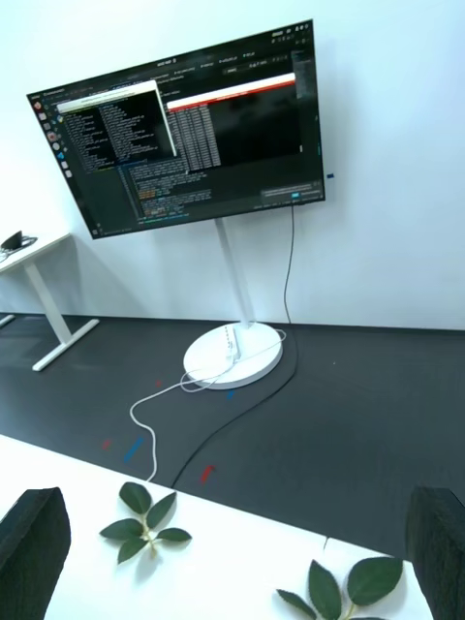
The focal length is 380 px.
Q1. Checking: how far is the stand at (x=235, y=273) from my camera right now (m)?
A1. Approx. 2.042 metres

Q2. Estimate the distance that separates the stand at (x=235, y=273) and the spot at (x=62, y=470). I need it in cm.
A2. Approx. 151.2 centimetres

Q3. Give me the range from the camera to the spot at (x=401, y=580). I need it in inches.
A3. Approx. 15.4 inches

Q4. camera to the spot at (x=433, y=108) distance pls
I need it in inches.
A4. Approx. 54.4 inches

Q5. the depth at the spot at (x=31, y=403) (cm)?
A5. Approx. 215.6 centimetres

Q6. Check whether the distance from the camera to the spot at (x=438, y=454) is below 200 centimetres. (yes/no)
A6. Yes

